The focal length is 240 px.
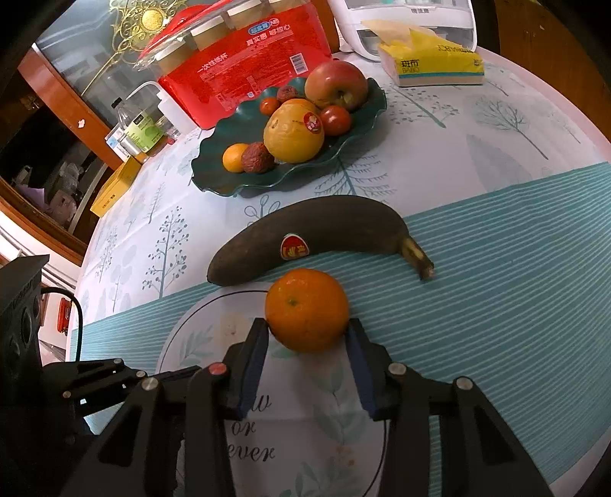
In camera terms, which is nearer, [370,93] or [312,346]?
[312,346]

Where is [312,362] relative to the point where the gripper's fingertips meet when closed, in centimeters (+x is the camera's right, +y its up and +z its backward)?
(0.2, -2.3, -0.1)

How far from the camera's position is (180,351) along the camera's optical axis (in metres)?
0.169

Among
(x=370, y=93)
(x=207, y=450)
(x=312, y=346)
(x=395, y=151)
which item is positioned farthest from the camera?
(x=370, y=93)

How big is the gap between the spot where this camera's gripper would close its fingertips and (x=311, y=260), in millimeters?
50

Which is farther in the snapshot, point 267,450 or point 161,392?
point 267,450

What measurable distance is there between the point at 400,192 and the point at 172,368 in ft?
0.774

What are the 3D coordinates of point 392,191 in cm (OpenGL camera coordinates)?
(6.5, 5.3, -16.1)

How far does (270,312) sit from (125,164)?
60.3cm

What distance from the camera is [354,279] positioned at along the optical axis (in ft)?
0.472

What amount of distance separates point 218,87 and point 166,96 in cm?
17.1

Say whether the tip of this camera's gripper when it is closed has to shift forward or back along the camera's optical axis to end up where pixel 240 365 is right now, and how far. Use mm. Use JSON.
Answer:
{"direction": "back", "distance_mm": 50}

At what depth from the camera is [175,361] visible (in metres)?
0.166

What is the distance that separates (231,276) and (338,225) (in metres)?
0.083

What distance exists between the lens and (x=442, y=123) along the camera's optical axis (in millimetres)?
173

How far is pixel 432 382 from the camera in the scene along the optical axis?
0.070 meters

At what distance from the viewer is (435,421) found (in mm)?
90

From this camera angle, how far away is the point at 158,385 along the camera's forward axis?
62mm

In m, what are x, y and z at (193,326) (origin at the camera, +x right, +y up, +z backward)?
(-0.094, -0.053, -0.174)

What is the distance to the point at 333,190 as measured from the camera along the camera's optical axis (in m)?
0.181

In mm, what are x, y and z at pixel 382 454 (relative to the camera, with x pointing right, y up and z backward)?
(42, -105, -91)

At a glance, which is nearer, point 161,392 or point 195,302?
point 161,392

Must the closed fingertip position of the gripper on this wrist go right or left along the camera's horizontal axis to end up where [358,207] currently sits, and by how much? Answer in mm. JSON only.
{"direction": "right", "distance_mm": 30}

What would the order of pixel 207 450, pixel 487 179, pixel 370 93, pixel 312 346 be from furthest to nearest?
pixel 370 93 > pixel 487 179 > pixel 312 346 > pixel 207 450

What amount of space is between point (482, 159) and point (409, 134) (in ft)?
0.239

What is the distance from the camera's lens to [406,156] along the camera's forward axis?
0.171 metres

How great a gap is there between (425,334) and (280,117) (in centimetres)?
19.2
